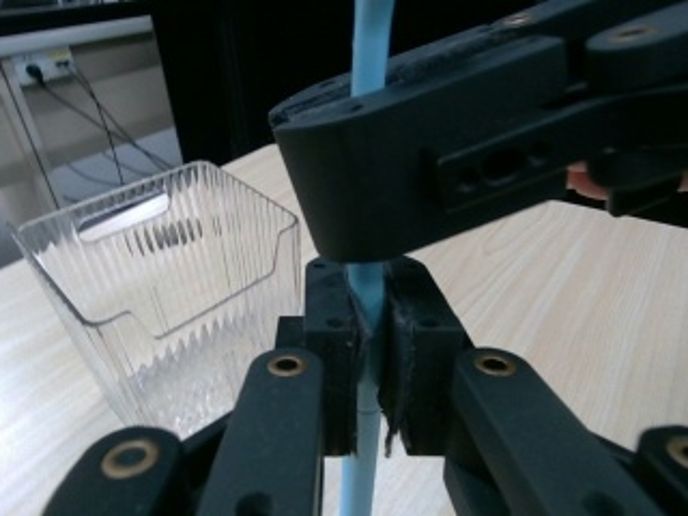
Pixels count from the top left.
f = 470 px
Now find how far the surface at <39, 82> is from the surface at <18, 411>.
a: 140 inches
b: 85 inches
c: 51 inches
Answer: c
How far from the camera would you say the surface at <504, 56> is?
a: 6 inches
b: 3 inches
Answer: b
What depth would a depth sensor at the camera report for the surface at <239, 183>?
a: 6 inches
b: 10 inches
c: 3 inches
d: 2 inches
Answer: b
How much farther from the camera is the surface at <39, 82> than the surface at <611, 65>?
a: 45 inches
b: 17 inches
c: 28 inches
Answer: a
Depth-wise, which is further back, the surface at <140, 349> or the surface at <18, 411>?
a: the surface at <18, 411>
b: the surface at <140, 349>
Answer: a
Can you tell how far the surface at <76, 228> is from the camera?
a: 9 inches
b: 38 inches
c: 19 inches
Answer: a
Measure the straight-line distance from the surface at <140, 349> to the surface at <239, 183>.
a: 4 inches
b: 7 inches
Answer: a
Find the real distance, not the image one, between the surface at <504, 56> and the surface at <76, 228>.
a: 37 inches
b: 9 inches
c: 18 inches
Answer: b
